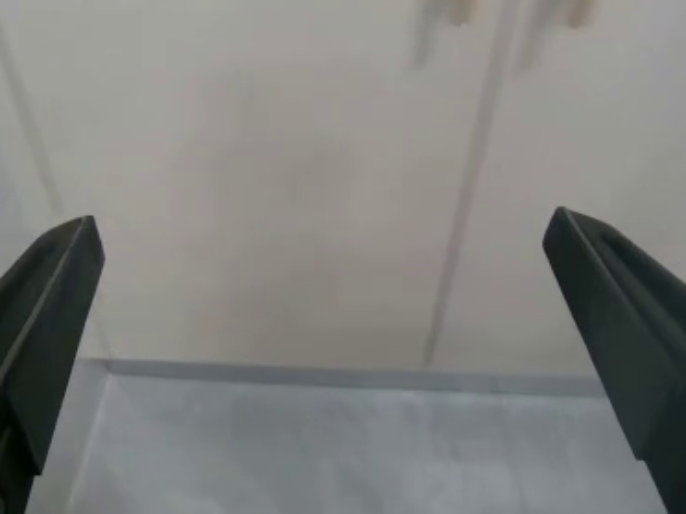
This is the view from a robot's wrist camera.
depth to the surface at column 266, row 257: 22 inches
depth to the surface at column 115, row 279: 23 inches
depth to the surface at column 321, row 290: 24 inches
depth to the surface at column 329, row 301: 24 inches
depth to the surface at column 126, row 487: 26 inches
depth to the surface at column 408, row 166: 20 inches
